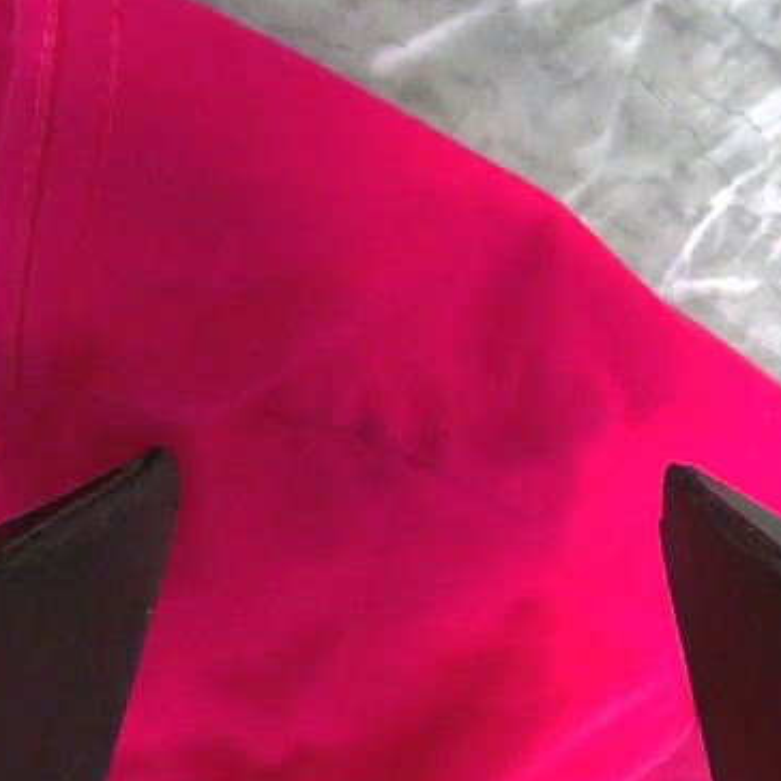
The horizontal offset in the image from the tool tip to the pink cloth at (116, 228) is 0.045 m to the left.
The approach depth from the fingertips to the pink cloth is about 0.016 m.
